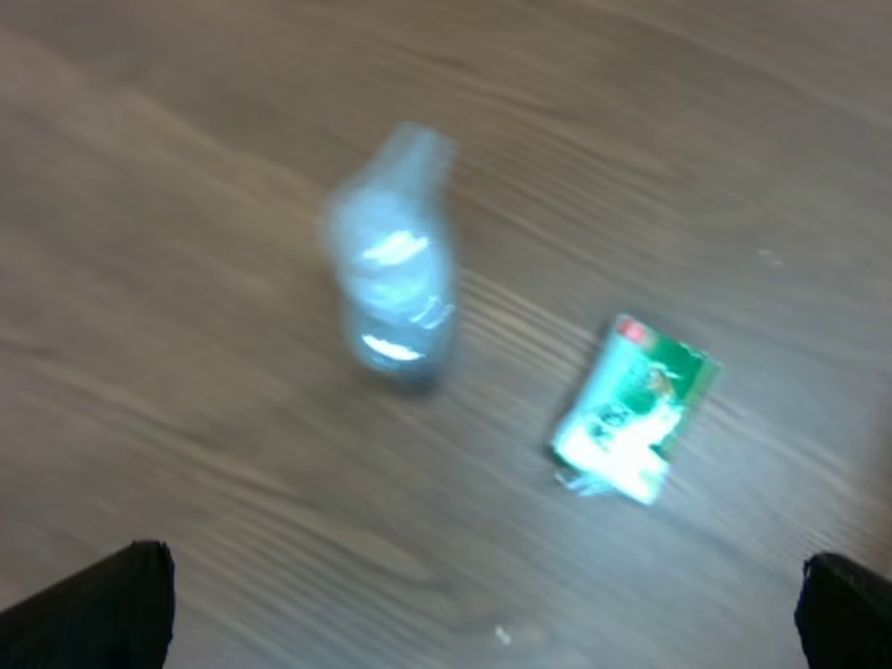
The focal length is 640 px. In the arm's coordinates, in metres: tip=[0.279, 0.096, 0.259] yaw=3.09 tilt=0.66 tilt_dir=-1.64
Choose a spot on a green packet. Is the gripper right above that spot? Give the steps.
Green packet: pixel (636, 405)
Going straight down, the gripper lands at: (483, 506)
Gap right in the picture ≈ 0.081 m
Gap up in the picture ≈ 0.055 m
Picture right, in the arm's axes = (cos(yaw), sin(yaw)) = (cos(3.09), sin(3.09)) = (-0.999, 0.052)
Picture up, in the arm's axes = (-sin(yaw), cos(yaw)) = (-0.052, -0.999)
Move = gap right × picture right + gap up × picture up = 0.081 × (-0.999, 0.052) + 0.055 × (-0.052, -0.999) = (-0.084, -0.051) m
Goal = tip + move = (0.279, 0.096) + (-0.084, -0.051) = (0.195, 0.045) m
Distance to move = √((-0.084)² + (-0.051)²) = 0.098 m
Lined up (within 0.02 m)? 0.098 ≥ 0.02, so no
